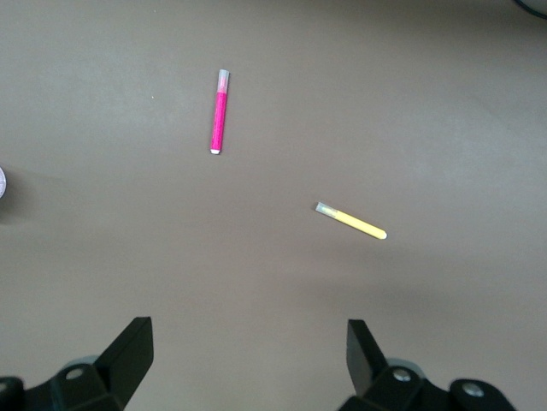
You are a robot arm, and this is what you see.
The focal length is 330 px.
> the spot at pixel [214, 363] further than 0.8 m from cam
no
> Say the depth of the spot at pixel [508, 76].
about 0.556 m
> Range to the spot at pixel [252, 172]?
about 0.564 m
> Is the spot at pixel [409, 223] out past 0.34 m from the camera?
yes
> What's the distance to the spot at pixel [407, 156] from the camera position?
about 0.570 m
> At what distance from the camera does the spot at pixel [183, 75] appear?
about 0.537 m
